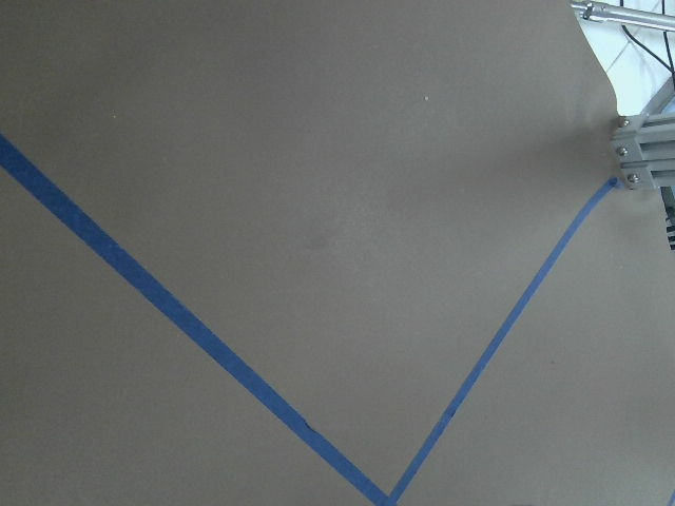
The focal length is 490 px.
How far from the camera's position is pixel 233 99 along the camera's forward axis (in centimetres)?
27.4

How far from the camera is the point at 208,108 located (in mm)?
267

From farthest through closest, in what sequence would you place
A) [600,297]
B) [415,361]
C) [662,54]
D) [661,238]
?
[662,54], [661,238], [600,297], [415,361]

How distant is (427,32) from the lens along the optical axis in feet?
1.11

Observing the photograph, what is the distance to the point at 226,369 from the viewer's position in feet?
0.93

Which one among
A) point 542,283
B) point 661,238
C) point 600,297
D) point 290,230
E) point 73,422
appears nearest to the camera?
point 73,422

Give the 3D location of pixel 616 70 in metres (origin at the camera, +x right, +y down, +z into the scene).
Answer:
(0.360, -0.239, 0.628)

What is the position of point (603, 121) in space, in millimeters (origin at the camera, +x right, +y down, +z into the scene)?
(247, -124, 453)

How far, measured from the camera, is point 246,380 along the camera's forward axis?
29.1 cm

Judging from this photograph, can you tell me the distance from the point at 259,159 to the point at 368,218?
84 millimetres

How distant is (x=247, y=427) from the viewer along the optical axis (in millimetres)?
294

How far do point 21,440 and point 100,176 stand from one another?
133mm

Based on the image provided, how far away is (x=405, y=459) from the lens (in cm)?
36.0

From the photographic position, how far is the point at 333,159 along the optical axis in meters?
0.31

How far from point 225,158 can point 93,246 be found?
0.08 m

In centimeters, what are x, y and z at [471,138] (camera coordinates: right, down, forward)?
(10.2, -8.8, 36.9)

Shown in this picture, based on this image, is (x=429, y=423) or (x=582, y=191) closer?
(x=429, y=423)

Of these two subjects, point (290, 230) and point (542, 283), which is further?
point (542, 283)

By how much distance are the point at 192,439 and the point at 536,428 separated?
1.014ft

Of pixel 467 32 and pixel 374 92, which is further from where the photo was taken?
pixel 467 32

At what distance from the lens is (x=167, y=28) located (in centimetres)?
25.3

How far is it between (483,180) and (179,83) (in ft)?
0.76

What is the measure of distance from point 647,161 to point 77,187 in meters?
0.46
